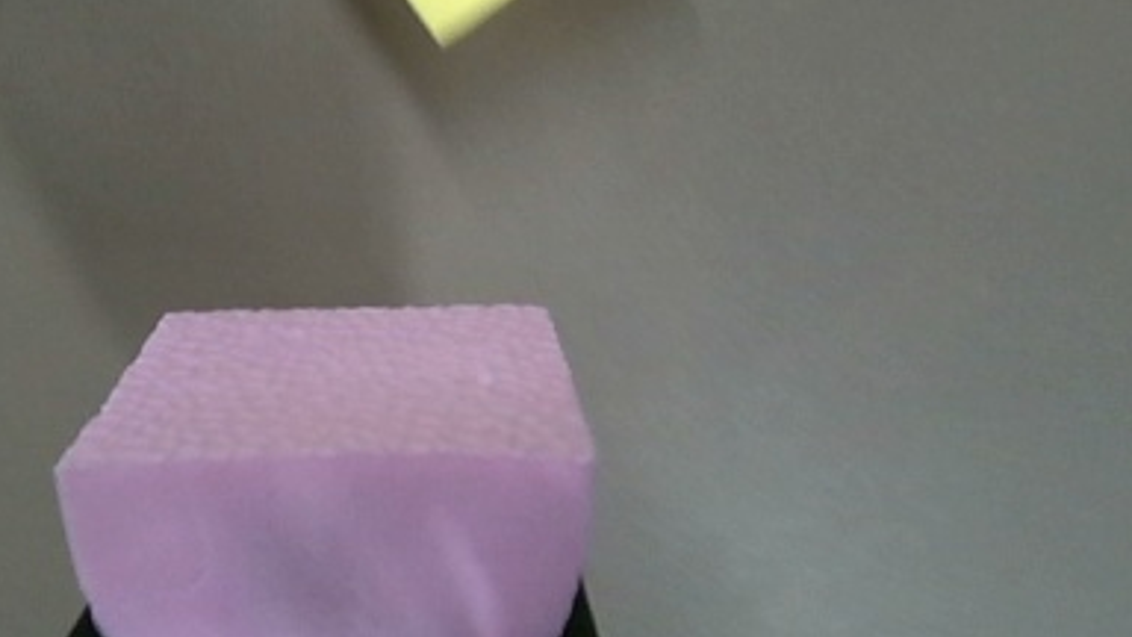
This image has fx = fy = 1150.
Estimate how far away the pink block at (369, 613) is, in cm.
12.8
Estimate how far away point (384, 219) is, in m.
0.25
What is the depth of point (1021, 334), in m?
0.26
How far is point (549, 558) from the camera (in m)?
0.12
